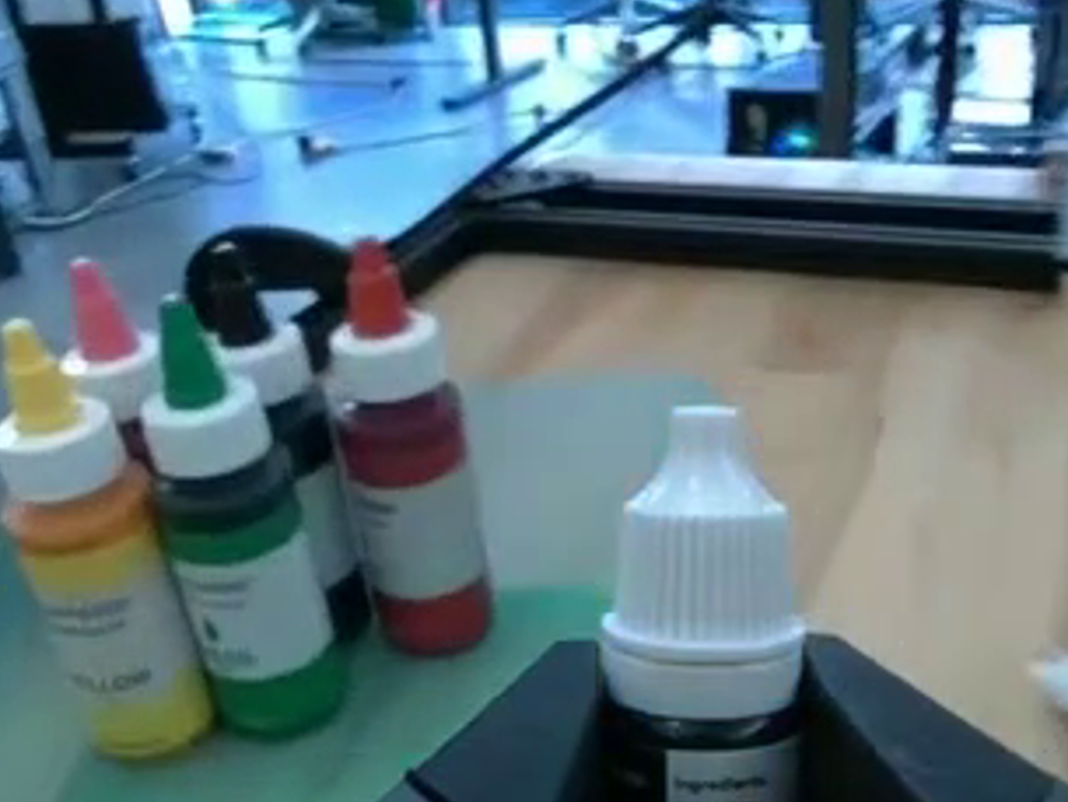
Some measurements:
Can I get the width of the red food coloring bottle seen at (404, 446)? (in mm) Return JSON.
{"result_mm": 32}

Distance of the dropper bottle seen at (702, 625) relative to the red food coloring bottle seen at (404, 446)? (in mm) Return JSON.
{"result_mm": 213}

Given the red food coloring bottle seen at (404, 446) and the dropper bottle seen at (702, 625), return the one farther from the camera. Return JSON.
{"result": "red food coloring bottle"}

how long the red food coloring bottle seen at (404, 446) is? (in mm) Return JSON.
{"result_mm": 117}

